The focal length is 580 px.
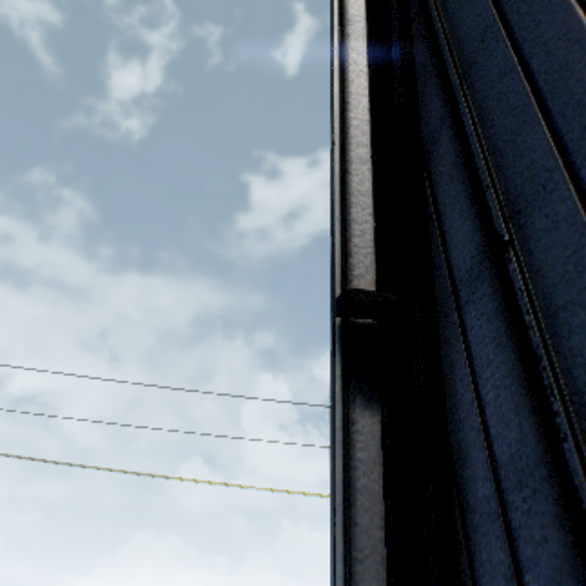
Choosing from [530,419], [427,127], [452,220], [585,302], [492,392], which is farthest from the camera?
[427,127]

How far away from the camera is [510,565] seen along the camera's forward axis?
236 cm

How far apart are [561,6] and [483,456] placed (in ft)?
5.90

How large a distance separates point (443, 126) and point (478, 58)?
44cm

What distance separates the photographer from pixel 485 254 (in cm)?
261

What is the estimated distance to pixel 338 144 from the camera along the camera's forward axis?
3969 millimetres

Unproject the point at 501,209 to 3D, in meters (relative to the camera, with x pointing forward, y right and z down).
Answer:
(2.49, 0.87, -0.37)

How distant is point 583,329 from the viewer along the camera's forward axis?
1.98m

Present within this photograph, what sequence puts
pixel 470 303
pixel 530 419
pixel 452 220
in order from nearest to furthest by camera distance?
pixel 530 419, pixel 470 303, pixel 452 220

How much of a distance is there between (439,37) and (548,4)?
1097 millimetres

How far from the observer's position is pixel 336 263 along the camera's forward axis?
3.69 m

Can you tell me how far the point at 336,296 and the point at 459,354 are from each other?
992mm

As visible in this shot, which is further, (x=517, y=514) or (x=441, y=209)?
(x=441, y=209)

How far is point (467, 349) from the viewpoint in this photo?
275 centimetres

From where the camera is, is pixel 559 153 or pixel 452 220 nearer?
pixel 559 153

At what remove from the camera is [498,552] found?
2447 mm

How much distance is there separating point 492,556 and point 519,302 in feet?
3.20

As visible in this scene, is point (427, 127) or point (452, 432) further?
point (427, 127)

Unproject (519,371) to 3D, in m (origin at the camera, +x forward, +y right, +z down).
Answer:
(2.33, 0.84, 0.27)

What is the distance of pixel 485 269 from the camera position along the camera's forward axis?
2609 millimetres

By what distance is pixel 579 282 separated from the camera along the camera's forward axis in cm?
200

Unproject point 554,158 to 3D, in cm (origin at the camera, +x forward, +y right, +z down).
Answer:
(214, 95, -51)

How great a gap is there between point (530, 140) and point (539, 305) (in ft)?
2.12
